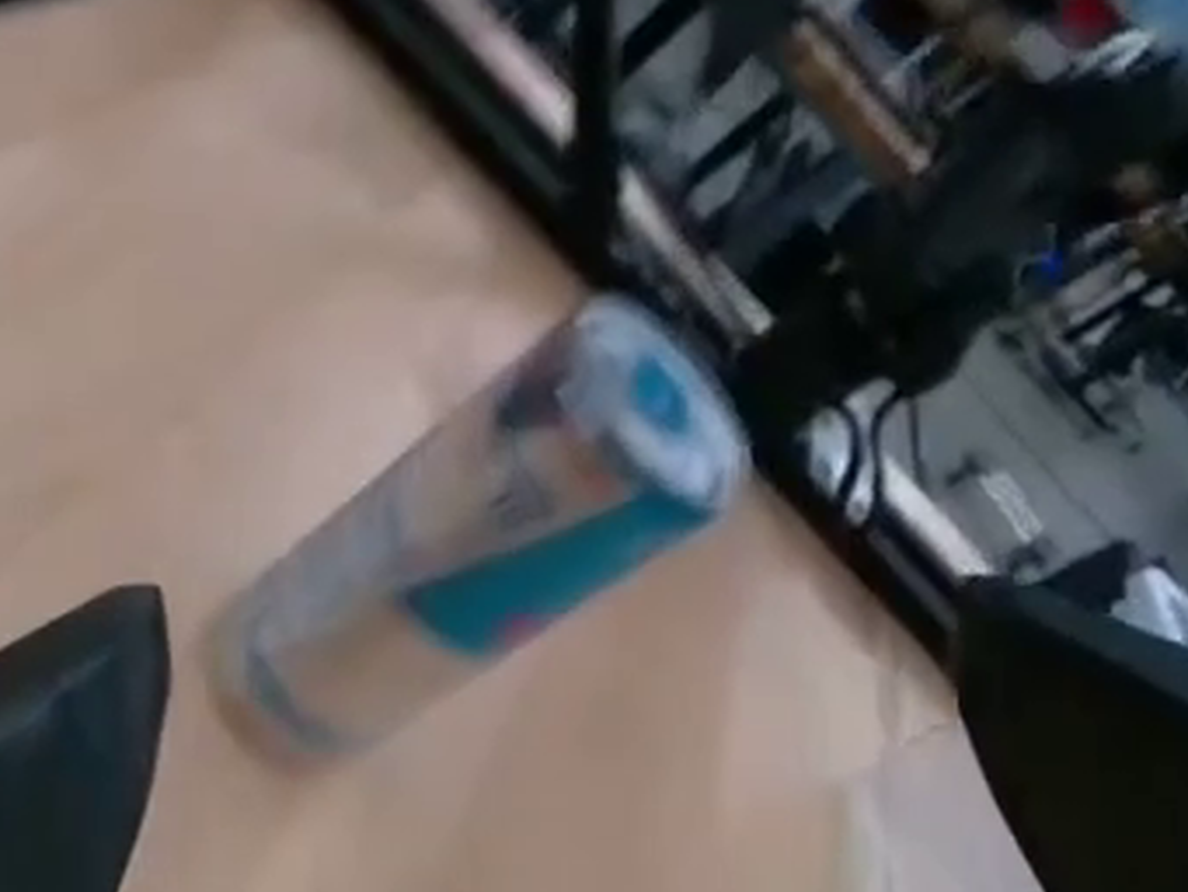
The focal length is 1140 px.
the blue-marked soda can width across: 0.047 meters.
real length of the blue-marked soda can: 0.140 meters.
